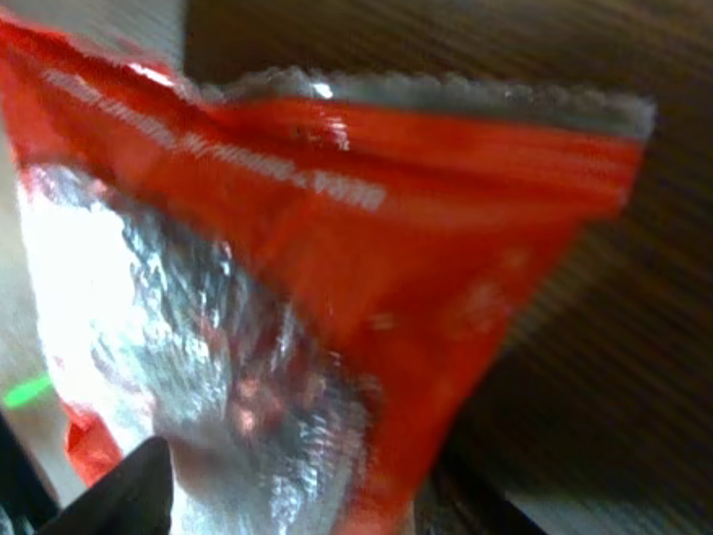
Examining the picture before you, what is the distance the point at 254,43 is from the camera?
0.093 metres

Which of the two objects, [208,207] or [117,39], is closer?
[208,207]

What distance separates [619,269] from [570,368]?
0.016 metres

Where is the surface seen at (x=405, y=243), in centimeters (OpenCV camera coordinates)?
(0.6, -0.3, 7.2)

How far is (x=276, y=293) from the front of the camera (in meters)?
0.084

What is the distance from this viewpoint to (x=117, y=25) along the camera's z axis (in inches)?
4.58

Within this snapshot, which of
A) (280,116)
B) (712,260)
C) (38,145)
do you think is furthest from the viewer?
(38,145)

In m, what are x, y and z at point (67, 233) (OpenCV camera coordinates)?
(-0.066, -0.008, 0.114)

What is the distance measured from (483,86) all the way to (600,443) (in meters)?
0.051

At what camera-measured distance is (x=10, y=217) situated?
0.209 m

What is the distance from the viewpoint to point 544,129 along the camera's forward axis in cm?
6.6

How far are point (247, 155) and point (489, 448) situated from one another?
6.2cm

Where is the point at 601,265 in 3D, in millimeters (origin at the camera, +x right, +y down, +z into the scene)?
(30, 0, 69)

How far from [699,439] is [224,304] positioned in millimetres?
70

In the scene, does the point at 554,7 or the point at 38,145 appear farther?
the point at 38,145

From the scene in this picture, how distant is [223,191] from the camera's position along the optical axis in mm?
86

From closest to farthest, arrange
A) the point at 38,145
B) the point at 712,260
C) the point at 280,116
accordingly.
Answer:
the point at 712,260 < the point at 280,116 < the point at 38,145

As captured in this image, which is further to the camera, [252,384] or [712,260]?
[252,384]

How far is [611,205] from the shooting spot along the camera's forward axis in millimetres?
66

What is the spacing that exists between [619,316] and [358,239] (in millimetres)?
34

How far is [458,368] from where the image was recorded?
78mm

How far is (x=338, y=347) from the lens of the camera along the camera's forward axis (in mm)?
80
